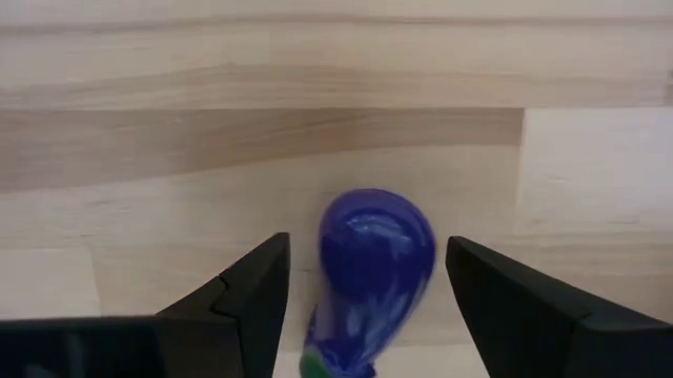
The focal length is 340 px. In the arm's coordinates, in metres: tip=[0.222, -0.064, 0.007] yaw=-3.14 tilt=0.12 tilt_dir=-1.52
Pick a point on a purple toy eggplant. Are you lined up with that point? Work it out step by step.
Purple toy eggplant: pixel (376, 239)
Going straight down, the gripper lands at: (367, 250)
Error right in the image ≈ 0.002 m
Error up in the image ≈ 0.008 m
Image right, in the arm's axes = (cos(yaw), sin(yaw)) = (cos(-3.14), sin(-3.14)) = (-1.000, -0.002)
Image up, in the arm's axes = (-sin(yaw), cos(yaw)) = (0.002, -1.000)
Move = error right · image right + error up · image up = 0.002 · (-1.000, -0.002) + 0.008 · (0.002, -1.000) = (-0.002, -0.008) m
Goal = tip + move = (0.222, -0.064) + (-0.002, -0.008) = (0.220, -0.072) m
Distance to move = √((-0.002)² + (-0.008)²) = 0.008 m
Lined up (within 0.02 m)? 0.008 < 0.02, so yes
